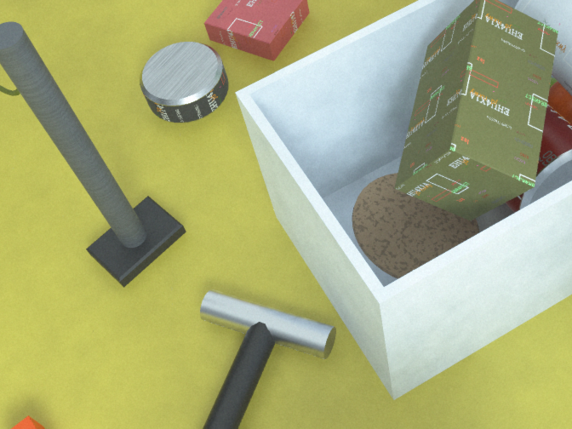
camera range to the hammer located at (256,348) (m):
0.61
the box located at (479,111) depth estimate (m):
0.48
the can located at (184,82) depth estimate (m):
0.77
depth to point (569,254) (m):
0.55
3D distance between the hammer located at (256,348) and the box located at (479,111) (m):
0.26
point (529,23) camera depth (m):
0.51
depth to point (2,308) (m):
0.70
